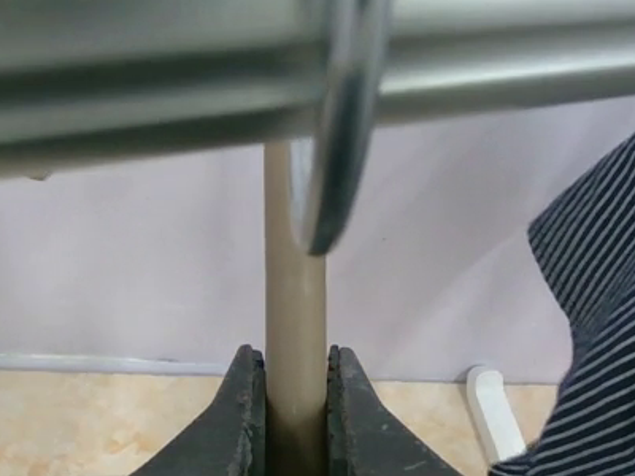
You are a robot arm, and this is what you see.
what is distance of the metal rail at x=94, y=38 to the camera
=> The metal rail at x=94, y=38 lies at roughly 0.081 metres from the camera.
what is distance of point x=205, y=337 to the camera
=> Point x=205, y=337 lies at roughly 0.575 metres from the camera.
what is distance of point x=237, y=438 to the camera
=> Point x=237, y=438 lies at roughly 0.093 metres from the camera.
what is distance of point x=296, y=38 to the camera
=> Point x=296, y=38 lies at roughly 0.084 metres from the camera.
